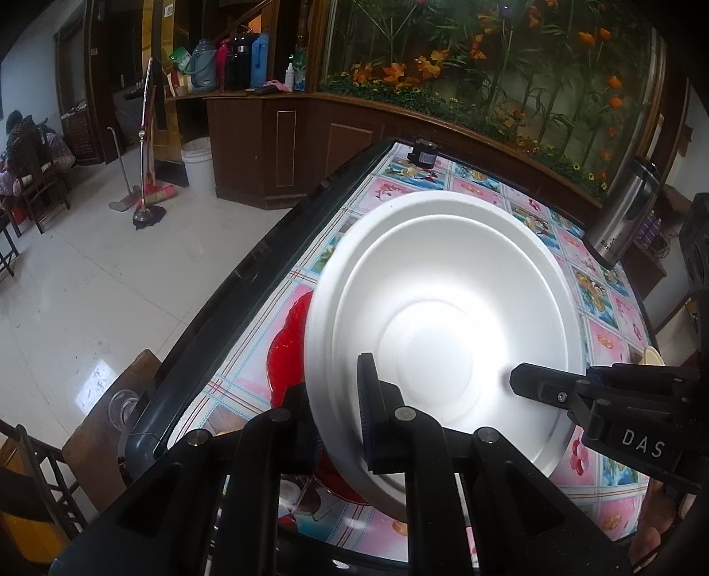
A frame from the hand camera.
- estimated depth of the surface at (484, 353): 14.6 centimeters
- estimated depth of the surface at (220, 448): 6.7 centimeters
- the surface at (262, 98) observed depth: 109.1 centimeters
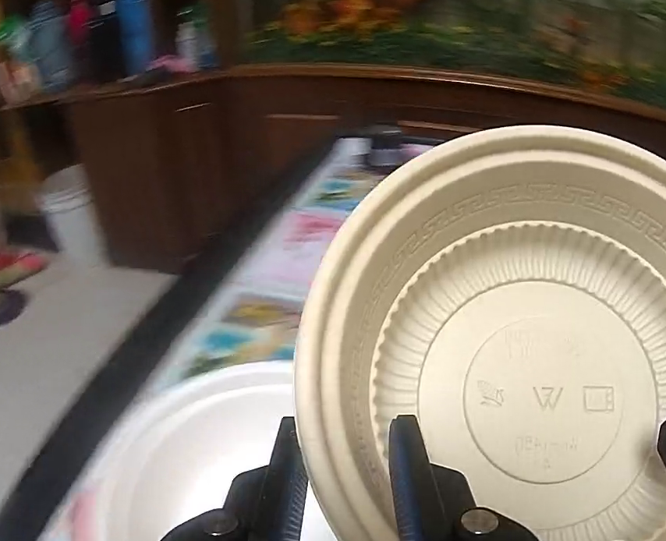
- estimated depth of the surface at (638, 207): 13.7 centimeters
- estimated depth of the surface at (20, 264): 184.8 centimeters
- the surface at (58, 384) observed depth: 132.8 centimeters
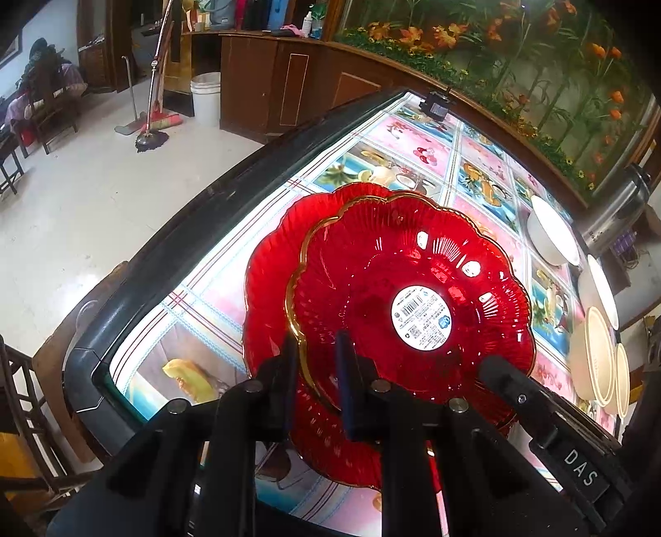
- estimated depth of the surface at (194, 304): 15.2 centimeters
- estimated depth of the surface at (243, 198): 20.9 centimeters
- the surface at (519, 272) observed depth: 24.6 centimeters
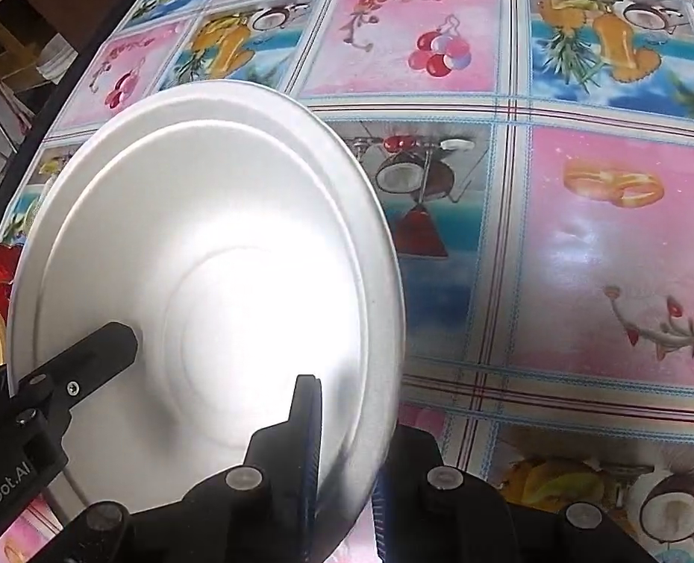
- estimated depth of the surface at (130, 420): 15.8 centimeters
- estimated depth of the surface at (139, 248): 16.0 centimeters
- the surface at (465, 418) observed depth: 18.1 centimeters
